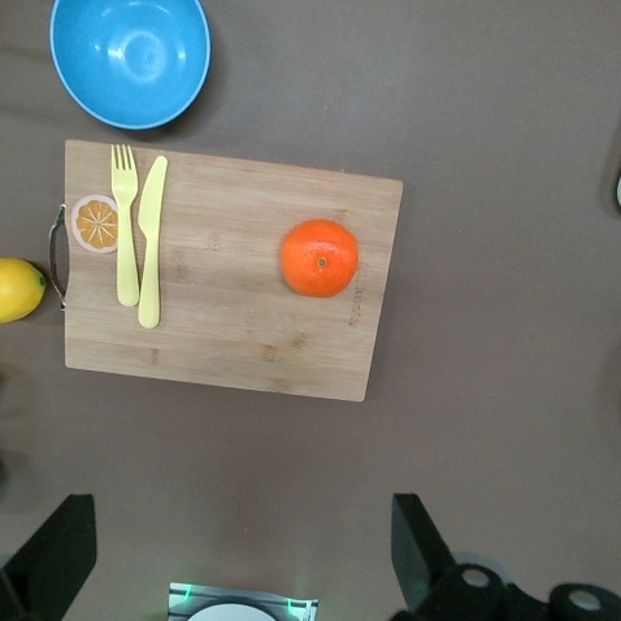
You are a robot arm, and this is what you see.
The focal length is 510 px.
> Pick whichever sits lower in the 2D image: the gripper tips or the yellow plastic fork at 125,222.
the gripper tips
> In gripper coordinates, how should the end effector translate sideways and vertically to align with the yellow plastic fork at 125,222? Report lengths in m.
0.140 meters left / 0.123 meters up
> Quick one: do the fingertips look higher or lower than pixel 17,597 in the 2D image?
higher
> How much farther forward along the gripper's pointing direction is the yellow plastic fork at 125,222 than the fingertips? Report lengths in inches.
13.5 inches
